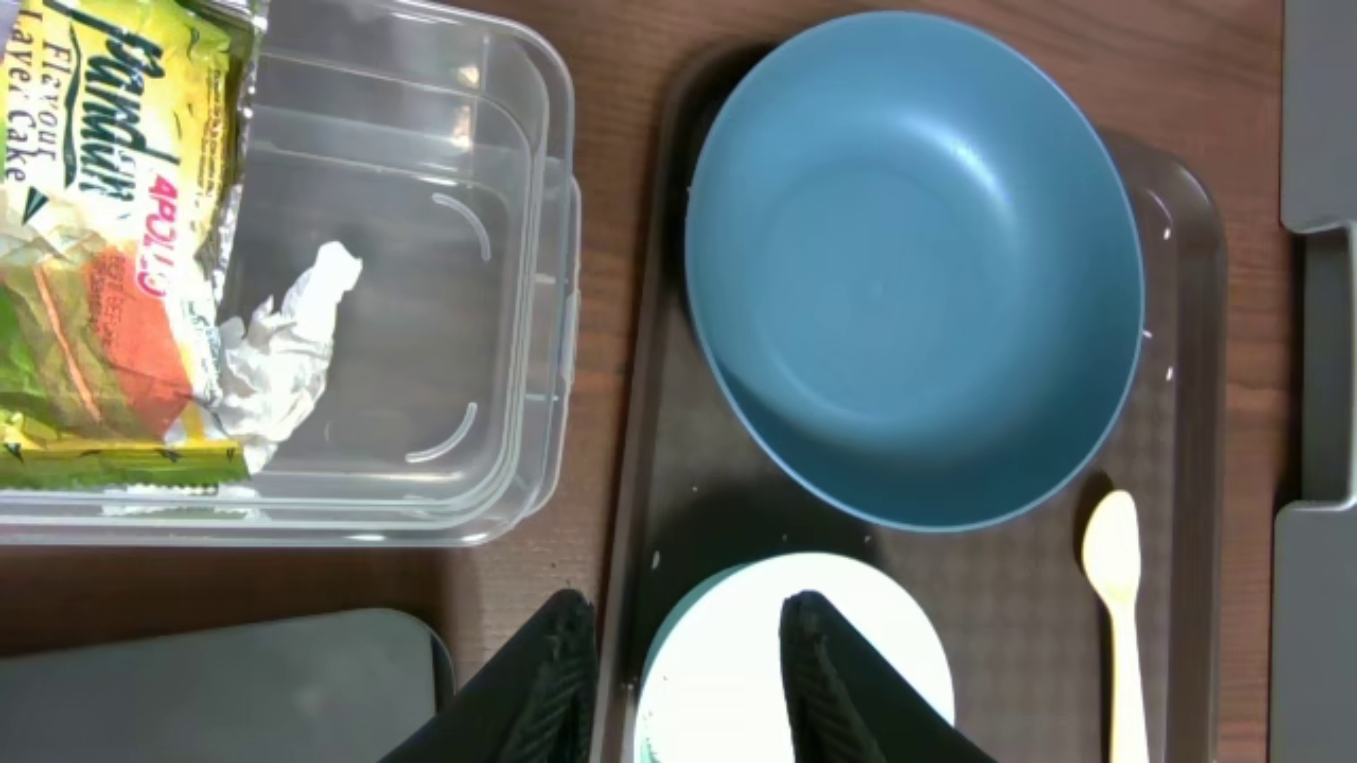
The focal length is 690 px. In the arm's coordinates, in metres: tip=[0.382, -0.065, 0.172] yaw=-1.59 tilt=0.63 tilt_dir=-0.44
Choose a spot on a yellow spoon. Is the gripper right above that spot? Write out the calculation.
Yellow spoon: at (1114, 530)
Where the gripper would land: (546, 516)
Offset right in the image ~ 0.264 m
Offset up in the image ~ -0.009 m
Image right, in the arm's axes = (cos(yaw), sin(yaw)) = (cos(-1.59), sin(-1.59)) = (-0.019, -1.000)
Image up, in the arm's axes = (-sin(yaw), cos(yaw)) = (1.000, -0.019)
Move = offset right * image right + offset up * image up = 0.264 * (-0.019, -1.000) + (-0.009) * (1.000, -0.019) = (-0.014, -0.264) m
New position = tip + move = (0.382, -0.065) + (-0.014, -0.264) = (0.368, -0.329) m
Distance to move = sqrt((-0.014)**2 + (-0.264)**2) = 0.264 m
Lined up (within 0.02 m)? 0.264 >= 0.02, so no
